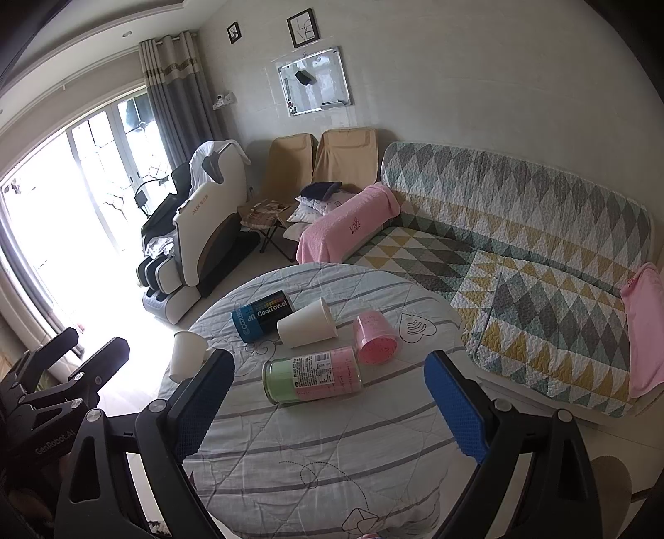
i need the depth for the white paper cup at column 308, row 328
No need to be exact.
approximately 16 in
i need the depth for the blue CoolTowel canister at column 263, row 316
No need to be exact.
approximately 17 in
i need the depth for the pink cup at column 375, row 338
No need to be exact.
approximately 14 in
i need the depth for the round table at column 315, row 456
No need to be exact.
approximately 11 in
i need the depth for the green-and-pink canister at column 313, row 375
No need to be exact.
approximately 13 in
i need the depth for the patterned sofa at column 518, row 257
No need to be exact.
approximately 38 in
